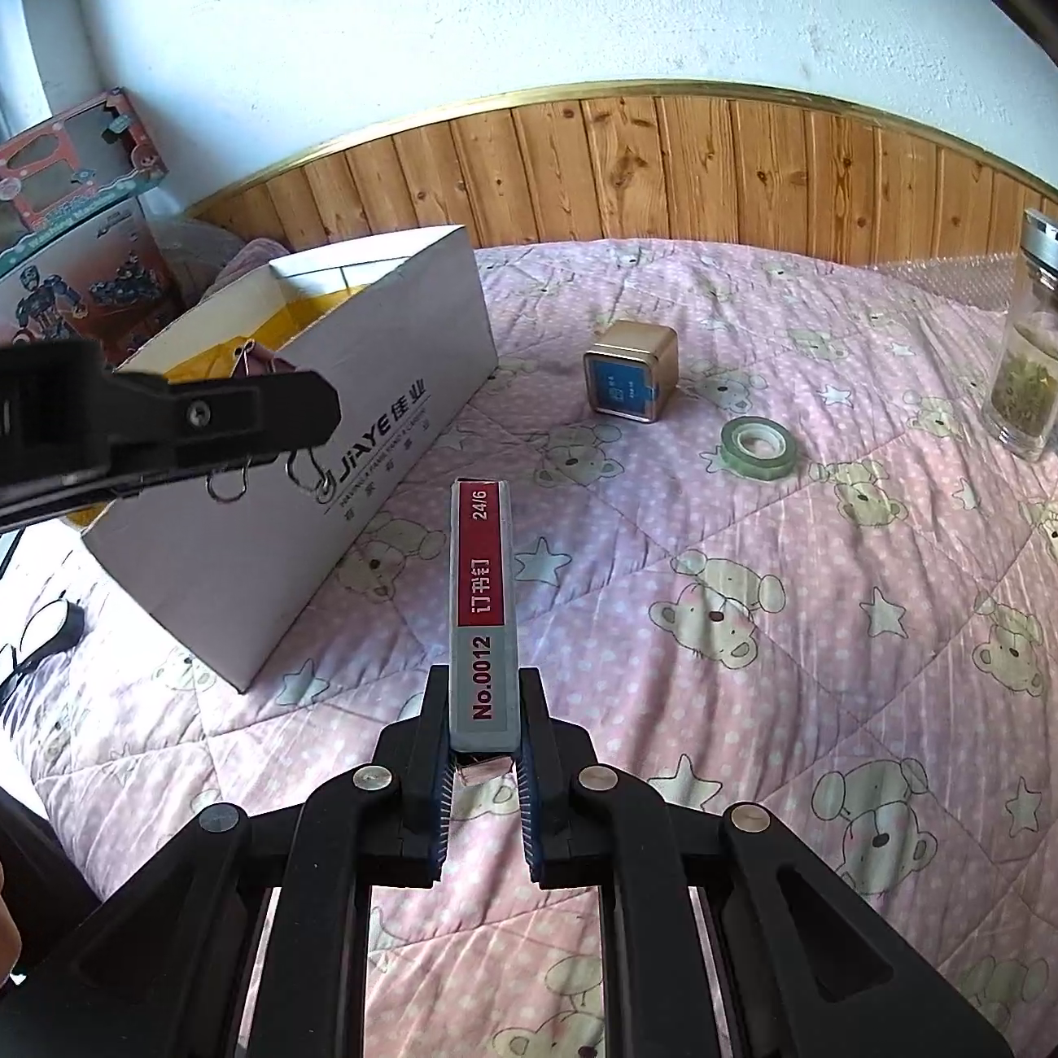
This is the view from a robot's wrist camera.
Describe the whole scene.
A black gripper reaches over a pink quilted cover printed with bears and stars. A long white open box, a small gold cube-shaped container, a roll of tape and a clear bottle sit on the cover. Behind them are a wood-panelled board and a pale wall, with toy boxes stacked at the left.
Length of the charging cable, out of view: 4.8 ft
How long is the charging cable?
The charging cable is 4.8 ft long.
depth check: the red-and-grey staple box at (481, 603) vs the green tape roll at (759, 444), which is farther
The green tape roll
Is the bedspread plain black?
No, it's pink with a pattern.
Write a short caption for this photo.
A black gripper holds a small printed box above a bear-patterned bedspread.
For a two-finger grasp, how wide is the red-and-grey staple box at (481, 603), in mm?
14 millimeters
